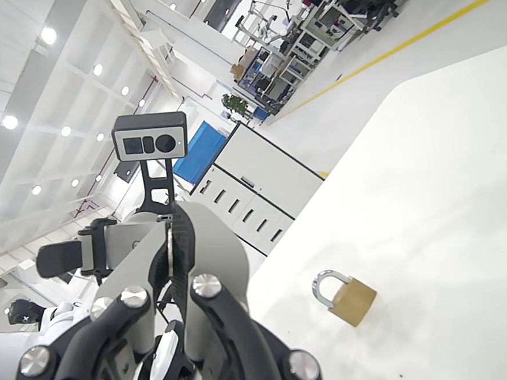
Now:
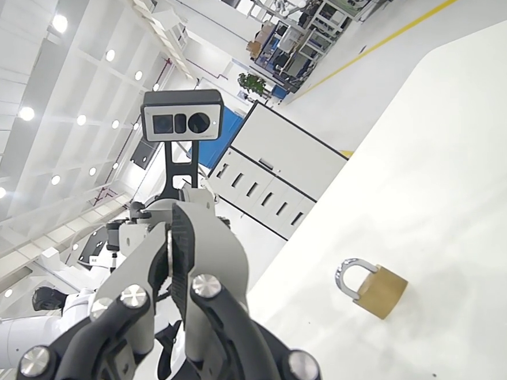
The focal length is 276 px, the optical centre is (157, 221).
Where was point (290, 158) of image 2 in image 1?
[269, 177]
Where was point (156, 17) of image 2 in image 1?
[144, 36]
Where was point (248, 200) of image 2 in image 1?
[230, 216]
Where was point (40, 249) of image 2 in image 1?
[16, 260]
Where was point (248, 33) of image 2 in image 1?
[232, 57]
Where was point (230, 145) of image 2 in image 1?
[214, 162]
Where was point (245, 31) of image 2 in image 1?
[229, 55]
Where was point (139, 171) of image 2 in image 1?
[123, 184]
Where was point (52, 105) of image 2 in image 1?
[37, 115]
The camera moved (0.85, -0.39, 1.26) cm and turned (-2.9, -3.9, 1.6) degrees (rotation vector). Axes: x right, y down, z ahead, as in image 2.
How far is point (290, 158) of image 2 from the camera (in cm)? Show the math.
Match in image 1: (269, 177)
Lens distortion: small
Corrected for the turn = (269, 177) rotated by (2.9, 3.9, -1.6) degrees = (291, 157)
Disparity in x = 291 - 290 = 1 px, too small to triangulate
Depth by eye ≈ 211.8 cm
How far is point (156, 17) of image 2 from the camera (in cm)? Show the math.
Match in image 1: (144, 36)
Lens distortion: too large to triangulate
Depth by eye ≈ 457.8 cm
